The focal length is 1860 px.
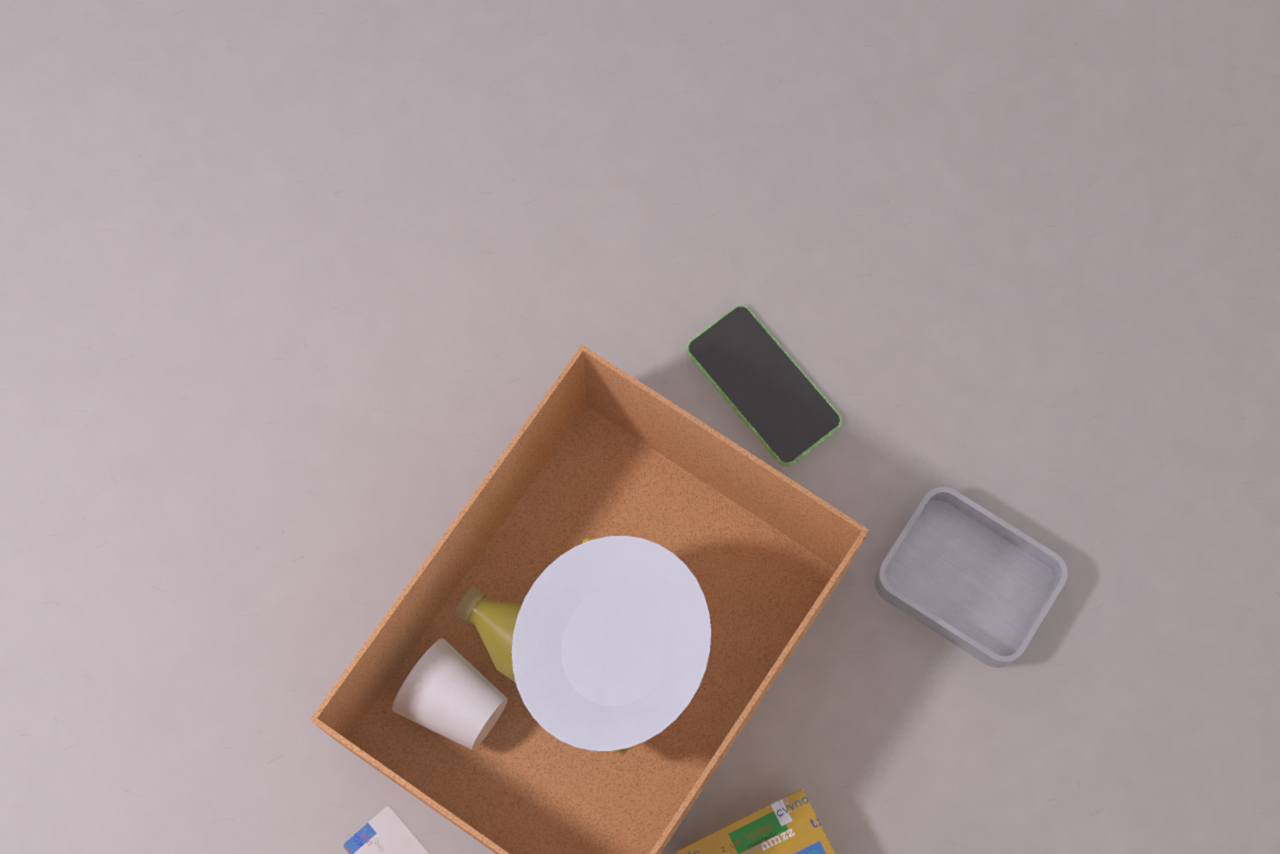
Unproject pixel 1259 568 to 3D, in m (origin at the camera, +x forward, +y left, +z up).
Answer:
(1.762, -0.588, -0.134)

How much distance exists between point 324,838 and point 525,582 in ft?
0.972

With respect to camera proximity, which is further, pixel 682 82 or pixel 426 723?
pixel 682 82

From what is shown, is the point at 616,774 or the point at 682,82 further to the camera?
the point at 682,82

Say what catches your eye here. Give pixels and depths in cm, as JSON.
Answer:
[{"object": "plate", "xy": [611, 643], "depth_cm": 160.9}, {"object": "tray", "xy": [971, 577], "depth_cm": 175.5}]

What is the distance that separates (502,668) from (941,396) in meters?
0.508

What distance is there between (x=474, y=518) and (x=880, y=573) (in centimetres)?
38.2

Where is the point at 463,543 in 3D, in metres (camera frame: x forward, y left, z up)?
(1.662, 0.158, -0.104)

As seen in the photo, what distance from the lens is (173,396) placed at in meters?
1.804

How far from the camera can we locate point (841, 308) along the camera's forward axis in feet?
6.015

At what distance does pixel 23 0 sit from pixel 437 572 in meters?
0.788

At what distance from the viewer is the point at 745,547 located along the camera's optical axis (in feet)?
5.780

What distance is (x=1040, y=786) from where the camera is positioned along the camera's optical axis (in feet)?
5.587

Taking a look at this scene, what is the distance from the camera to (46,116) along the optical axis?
1887 mm

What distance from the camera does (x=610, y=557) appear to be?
1.624 m

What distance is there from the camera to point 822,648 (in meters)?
1.738

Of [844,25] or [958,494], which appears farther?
[844,25]

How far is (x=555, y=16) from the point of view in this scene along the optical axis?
6.307 ft
